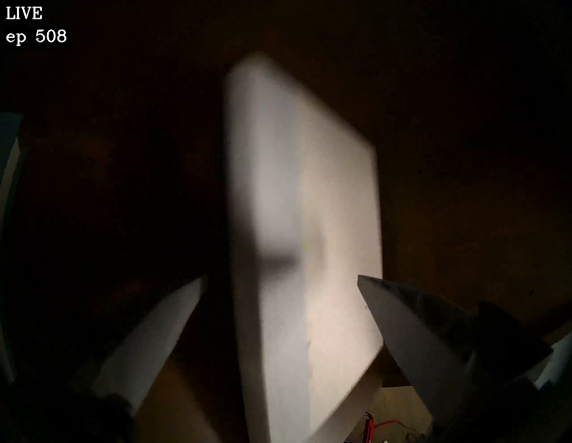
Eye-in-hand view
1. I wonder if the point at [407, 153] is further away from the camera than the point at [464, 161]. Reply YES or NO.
YES
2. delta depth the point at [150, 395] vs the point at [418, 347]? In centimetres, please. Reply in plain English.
Compared with the point at [418, 347], the point at [150, 395] is farther from the lens by 3.0 centimetres.
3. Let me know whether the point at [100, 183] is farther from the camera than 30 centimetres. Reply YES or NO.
NO
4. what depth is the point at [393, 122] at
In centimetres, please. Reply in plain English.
The distance between the lens and the point at [393, 122] is 23.8 centimetres.
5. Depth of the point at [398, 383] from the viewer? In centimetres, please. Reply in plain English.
The distance between the lens and the point at [398, 383] is 24.5 centimetres.
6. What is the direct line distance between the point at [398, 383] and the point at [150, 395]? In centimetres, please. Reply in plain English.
A string stretched from the point at [398, 383] to the point at [150, 395] would measure 29.4 centimetres.
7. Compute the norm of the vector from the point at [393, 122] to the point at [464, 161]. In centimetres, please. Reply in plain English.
The vector from the point at [393, 122] to the point at [464, 161] has a length of 9.6 centimetres.
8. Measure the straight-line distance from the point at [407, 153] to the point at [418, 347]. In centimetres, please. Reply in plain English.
The distance of the point at [407, 153] from the point at [418, 347] is about 26.5 centimetres.
